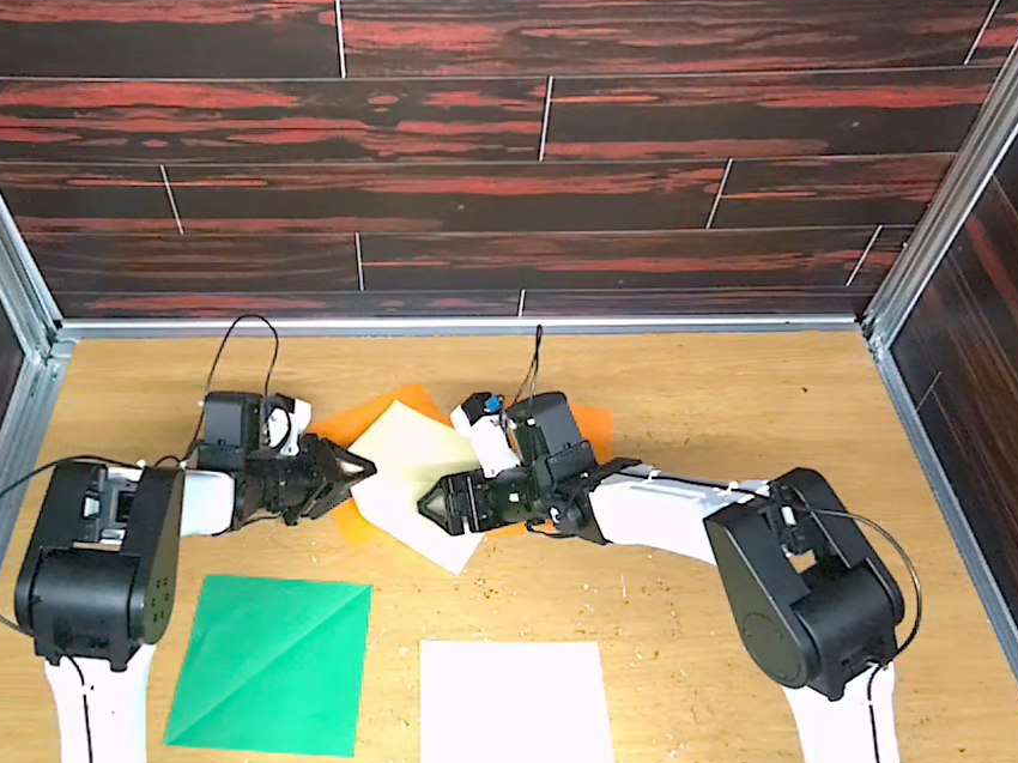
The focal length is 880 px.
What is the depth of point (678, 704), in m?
0.902
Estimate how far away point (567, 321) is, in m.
1.283
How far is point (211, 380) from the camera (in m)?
0.897
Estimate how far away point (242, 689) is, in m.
0.908
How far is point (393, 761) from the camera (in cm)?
86.1
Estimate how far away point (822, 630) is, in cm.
57.3
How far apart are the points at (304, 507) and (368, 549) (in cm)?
9.3
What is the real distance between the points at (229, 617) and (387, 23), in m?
0.651
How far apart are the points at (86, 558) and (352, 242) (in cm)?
65.1
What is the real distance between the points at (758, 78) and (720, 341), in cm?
38.0
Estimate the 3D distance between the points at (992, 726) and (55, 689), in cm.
89.0
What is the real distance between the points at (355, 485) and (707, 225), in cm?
56.2
